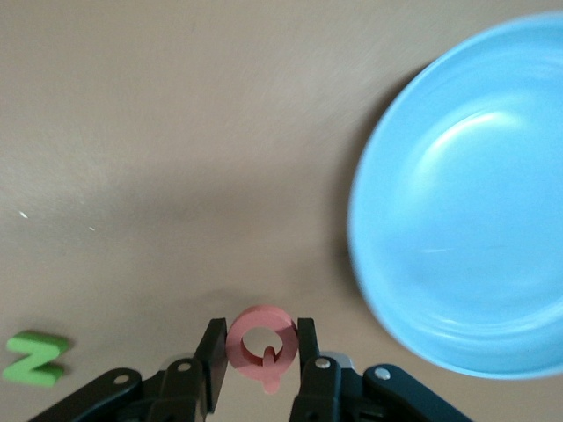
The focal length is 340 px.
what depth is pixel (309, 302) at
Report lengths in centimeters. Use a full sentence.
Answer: The estimated depth of pixel (309, 302) from the camera is 22.0 centimeters.
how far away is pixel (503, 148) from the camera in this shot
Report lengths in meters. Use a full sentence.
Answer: The z-distance from the camera to pixel (503, 148) is 0.200 meters.
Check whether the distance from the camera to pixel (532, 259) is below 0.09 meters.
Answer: No.
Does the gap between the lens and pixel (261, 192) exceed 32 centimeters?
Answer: No.
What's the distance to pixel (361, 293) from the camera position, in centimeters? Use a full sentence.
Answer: The distance from the camera to pixel (361, 293) is 21.9 centimeters.
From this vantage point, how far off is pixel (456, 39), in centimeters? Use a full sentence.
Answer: Relative to the camera, pixel (456, 39) sits at a depth of 19.1 centimeters.
